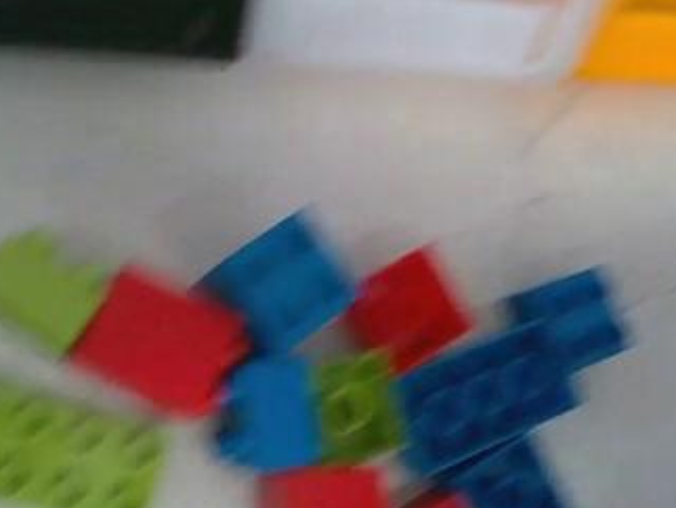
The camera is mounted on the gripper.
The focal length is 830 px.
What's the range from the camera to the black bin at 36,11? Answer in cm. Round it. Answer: The depth is 23 centimeters.
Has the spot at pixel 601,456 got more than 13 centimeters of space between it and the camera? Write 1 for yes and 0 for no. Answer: 1
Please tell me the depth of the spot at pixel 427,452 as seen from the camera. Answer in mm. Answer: It's about 264 millimeters away.
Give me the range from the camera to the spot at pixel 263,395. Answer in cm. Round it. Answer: I'd estimate 24 centimeters.
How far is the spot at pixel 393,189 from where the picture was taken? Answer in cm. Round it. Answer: Estimated at 30 centimeters.
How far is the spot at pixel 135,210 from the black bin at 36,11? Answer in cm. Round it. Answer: Around 7 centimeters.
